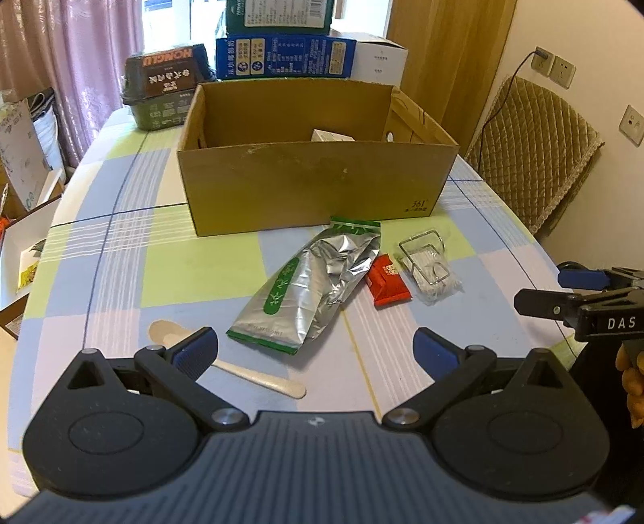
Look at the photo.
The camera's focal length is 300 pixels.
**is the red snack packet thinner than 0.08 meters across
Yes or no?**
Yes

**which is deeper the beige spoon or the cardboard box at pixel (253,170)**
The cardboard box

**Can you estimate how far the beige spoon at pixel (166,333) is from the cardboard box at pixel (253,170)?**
0.187 meters

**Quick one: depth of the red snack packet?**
0.317 meters

